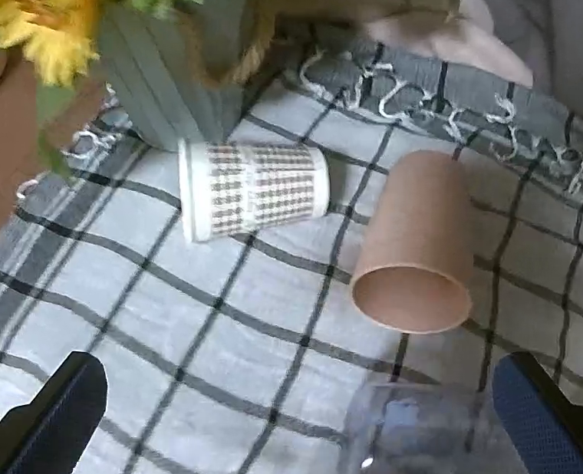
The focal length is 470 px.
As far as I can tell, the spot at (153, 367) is 11.0 inches from the camera.
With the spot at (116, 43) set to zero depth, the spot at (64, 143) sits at 4.9 inches.
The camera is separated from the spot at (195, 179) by 11.0 inches.
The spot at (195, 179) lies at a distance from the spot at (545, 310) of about 10.2 inches.
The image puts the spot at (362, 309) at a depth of 11.5 inches.
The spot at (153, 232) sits 13.2 inches from the camera.
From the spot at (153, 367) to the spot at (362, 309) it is 5.4 inches.
